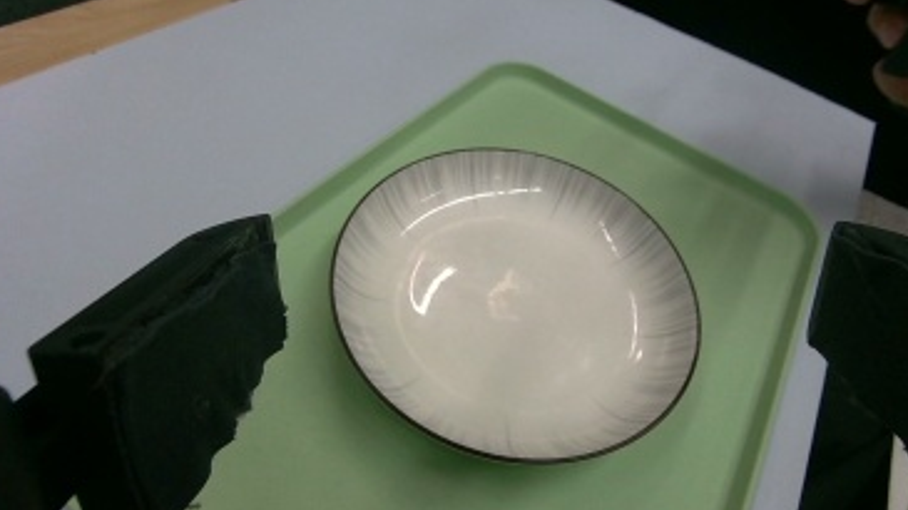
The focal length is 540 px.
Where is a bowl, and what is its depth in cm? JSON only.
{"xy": [518, 314], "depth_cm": 28.6}
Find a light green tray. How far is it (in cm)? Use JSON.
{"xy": [329, 456], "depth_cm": 22.7}
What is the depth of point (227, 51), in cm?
39.9
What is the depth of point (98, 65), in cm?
36.2
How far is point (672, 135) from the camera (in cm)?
40.2
